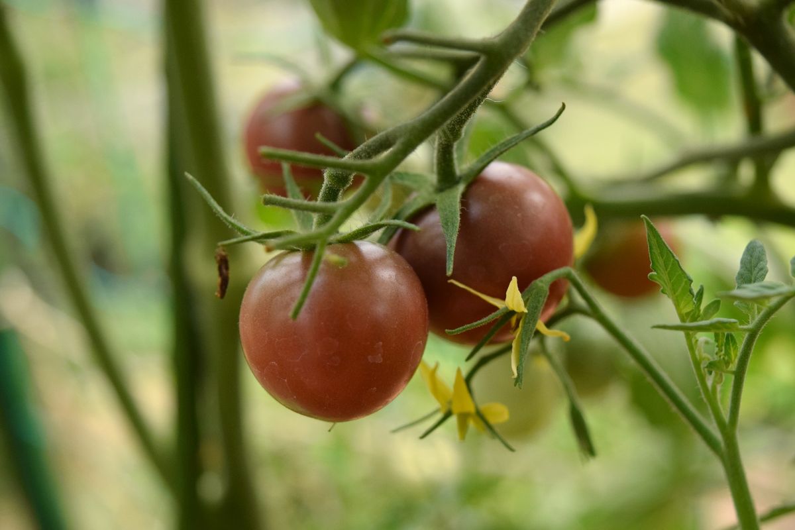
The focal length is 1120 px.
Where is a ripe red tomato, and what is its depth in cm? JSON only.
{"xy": [335, 330], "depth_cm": 18.0}
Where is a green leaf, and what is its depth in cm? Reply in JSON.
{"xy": [669, 273], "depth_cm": 18.6}
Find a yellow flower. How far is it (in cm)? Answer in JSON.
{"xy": [519, 309], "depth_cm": 18.6}
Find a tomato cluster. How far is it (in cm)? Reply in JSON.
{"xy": [397, 295], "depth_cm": 18.3}
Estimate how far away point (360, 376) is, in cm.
18.3
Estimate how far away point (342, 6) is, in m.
0.225
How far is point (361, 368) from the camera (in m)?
0.182
